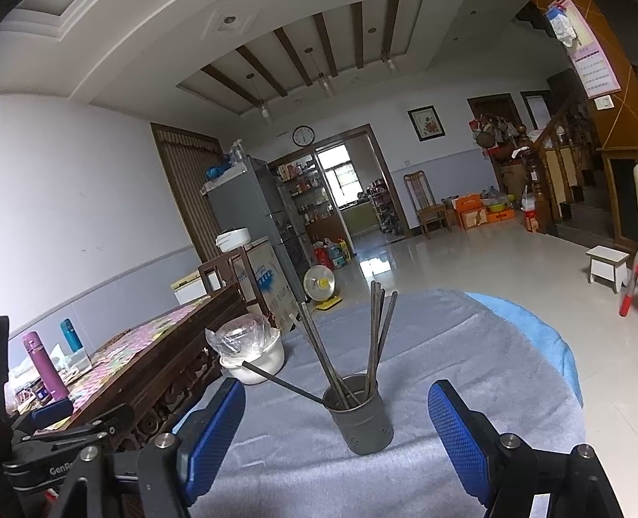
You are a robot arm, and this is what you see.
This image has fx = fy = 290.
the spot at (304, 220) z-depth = 15.5 ft
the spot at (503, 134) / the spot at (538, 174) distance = 7.6 ft
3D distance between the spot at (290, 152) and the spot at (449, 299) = 14.3 ft
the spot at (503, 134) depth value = 13.2 ft
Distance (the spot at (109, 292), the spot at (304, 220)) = 11.6 ft
